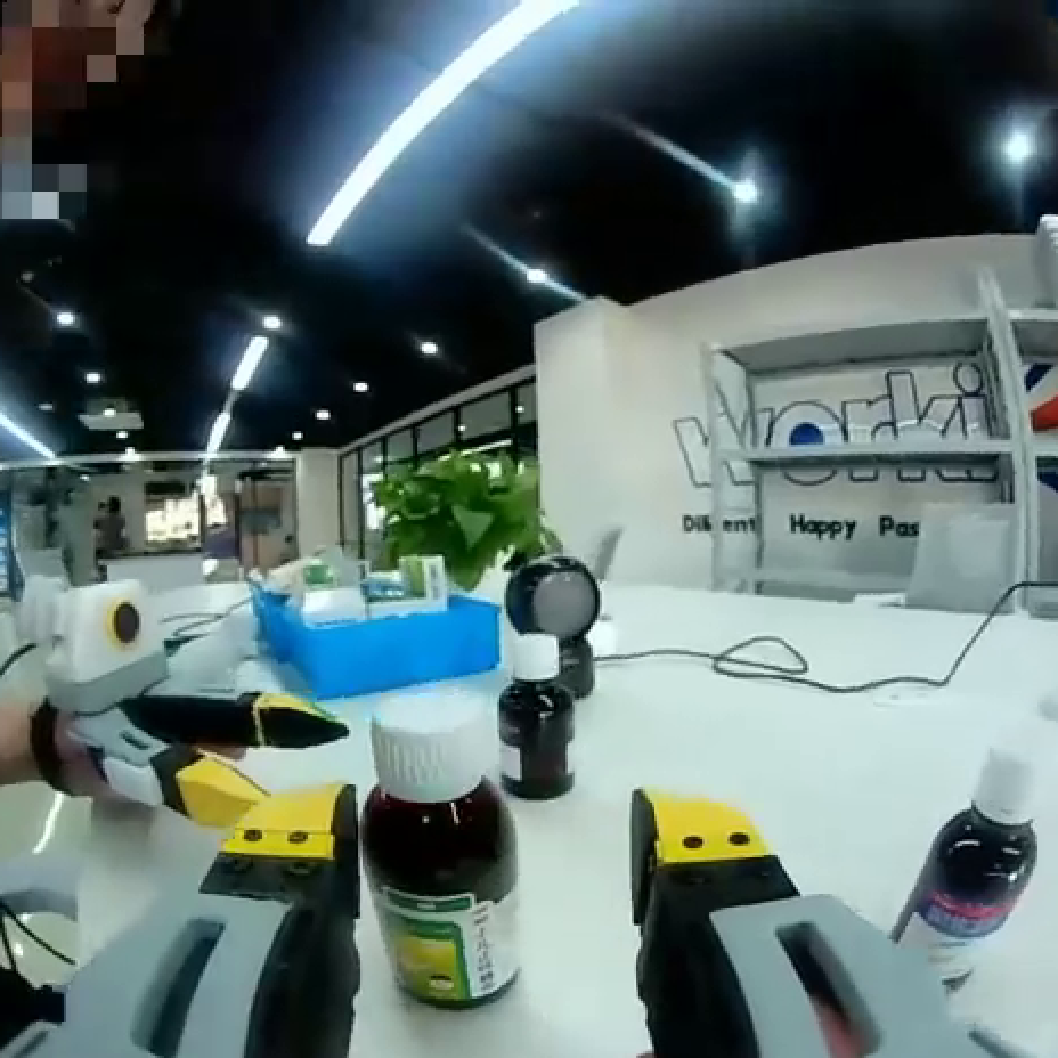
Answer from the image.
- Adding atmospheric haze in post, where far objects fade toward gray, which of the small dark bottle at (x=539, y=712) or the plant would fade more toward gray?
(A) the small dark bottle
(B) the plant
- (B)
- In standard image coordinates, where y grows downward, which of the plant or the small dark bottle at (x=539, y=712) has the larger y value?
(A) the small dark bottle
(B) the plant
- (A)
